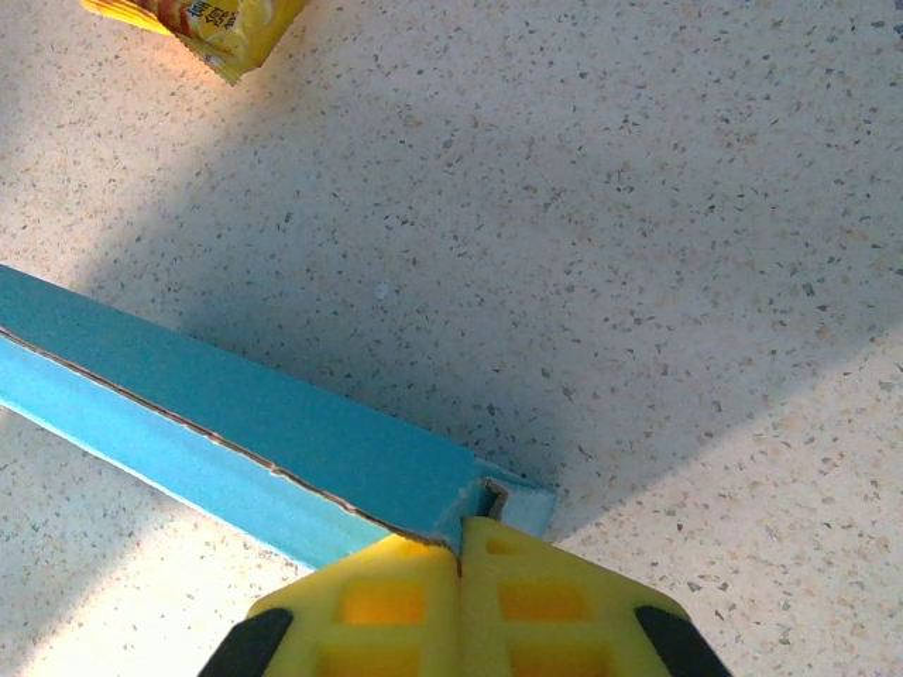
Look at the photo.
### Gripper-frame vertical error to the yellow snack packet?
8.8 cm up

### Work out how far left or right the yellow snack packet is from the claw.
10.2 cm left

### What's the remaining forward stroke to the yellow snack packet?
21.6 cm

